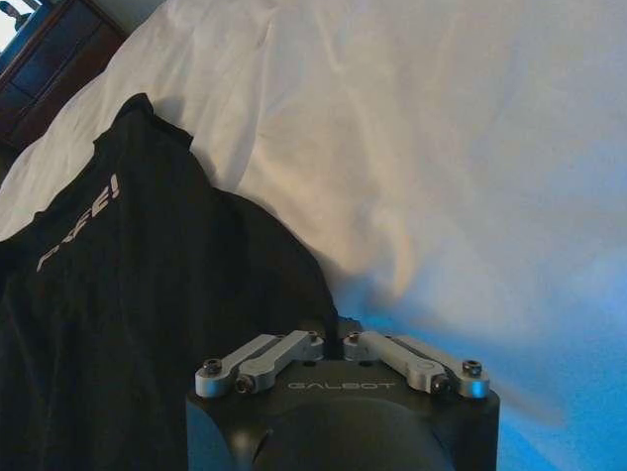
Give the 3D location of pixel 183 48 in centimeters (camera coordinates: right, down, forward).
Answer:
(-24.1, -34.8, 71.5)

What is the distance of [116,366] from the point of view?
310 millimetres

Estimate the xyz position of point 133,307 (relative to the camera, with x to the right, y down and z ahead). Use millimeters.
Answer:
(-151, 61, 322)

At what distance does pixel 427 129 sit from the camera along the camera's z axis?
260 mm

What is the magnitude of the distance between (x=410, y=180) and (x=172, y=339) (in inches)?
8.03

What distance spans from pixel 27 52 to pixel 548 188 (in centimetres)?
318.7

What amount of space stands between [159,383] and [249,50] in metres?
0.414

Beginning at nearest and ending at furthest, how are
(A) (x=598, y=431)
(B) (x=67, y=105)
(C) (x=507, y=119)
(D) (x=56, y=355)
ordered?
1. (A) (x=598, y=431)
2. (C) (x=507, y=119)
3. (D) (x=56, y=355)
4. (B) (x=67, y=105)

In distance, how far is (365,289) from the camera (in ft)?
0.768

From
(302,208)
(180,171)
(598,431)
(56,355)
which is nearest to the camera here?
(598,431)

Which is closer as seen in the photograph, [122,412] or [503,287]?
[503,287]

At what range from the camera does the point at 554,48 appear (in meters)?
0.230

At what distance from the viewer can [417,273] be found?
220mm

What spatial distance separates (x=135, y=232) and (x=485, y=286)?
330 millimetres

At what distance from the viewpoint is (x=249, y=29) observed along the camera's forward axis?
556 mm

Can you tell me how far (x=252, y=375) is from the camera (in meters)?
0.121

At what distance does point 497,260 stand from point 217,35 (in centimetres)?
60.6

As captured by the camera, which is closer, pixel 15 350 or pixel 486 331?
pixel 486 331

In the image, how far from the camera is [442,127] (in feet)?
0.830

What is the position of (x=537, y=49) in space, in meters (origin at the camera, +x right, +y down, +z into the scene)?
(0.136, -0.113, 0.236)

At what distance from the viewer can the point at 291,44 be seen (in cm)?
41.6

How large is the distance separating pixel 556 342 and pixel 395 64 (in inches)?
9.08

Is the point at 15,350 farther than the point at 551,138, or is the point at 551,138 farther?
the point at 15,350
